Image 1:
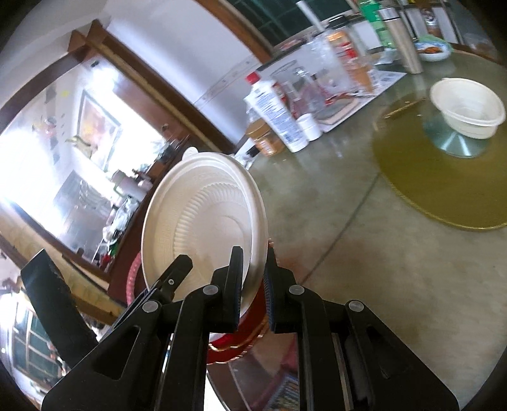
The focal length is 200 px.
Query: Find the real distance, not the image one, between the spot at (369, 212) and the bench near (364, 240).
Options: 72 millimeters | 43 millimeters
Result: 43 millimeters
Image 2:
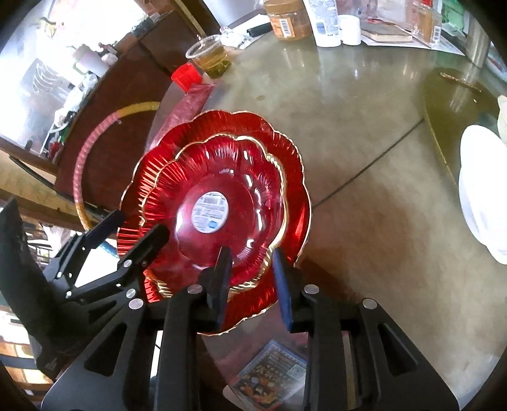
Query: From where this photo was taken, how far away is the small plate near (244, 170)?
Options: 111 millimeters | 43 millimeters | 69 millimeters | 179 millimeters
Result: 179 millimeters
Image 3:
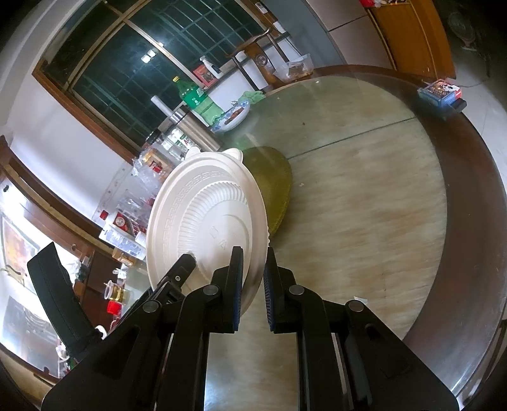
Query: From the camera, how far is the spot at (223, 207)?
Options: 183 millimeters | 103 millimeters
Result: 183 millimeters
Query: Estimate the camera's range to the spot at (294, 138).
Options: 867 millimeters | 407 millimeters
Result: 407 millimeters
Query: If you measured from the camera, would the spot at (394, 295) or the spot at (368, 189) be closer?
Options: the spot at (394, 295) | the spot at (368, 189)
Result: the spot at (394, 295)
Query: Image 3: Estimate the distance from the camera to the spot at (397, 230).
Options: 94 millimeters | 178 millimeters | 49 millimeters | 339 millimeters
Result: 178 millimeters
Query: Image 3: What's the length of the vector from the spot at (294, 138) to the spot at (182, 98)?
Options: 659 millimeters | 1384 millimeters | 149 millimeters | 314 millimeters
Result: 659 millimeters
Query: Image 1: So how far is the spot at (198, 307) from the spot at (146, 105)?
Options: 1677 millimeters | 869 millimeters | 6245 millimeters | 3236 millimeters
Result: 1677 millimeters
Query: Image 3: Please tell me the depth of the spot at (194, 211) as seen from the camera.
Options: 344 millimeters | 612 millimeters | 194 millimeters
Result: 194 millimeters
